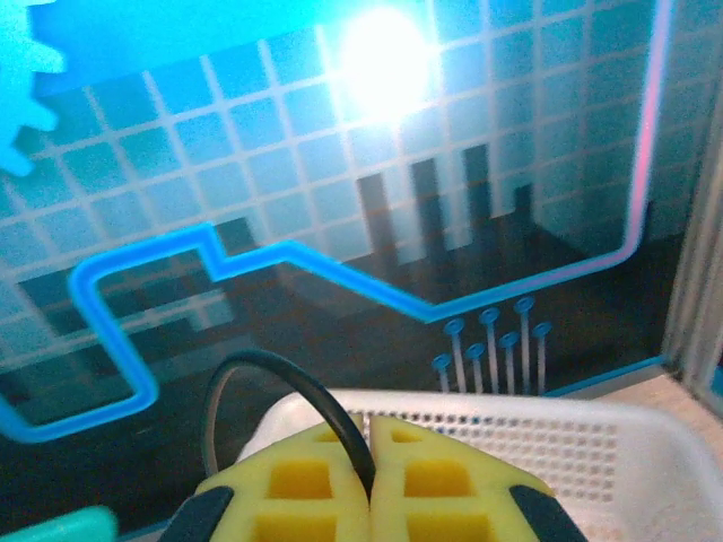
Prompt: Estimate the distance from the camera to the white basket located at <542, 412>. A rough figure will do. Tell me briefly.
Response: 356 millimetres.

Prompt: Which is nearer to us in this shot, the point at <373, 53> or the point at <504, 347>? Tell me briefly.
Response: Going with the point at <373, 53>.

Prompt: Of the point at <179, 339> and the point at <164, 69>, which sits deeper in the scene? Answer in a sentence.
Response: I'd go with the point at <179, 339>.

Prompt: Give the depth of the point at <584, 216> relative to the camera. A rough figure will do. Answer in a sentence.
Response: The depth is 395 millimetres.

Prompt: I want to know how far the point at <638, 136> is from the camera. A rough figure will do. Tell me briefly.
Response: Approximately 364 millimetres.

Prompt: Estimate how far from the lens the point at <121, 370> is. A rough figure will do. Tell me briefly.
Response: Roughly 375 millimetres.

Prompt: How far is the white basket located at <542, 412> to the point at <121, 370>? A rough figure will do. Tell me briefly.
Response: Around 354 millimetres.

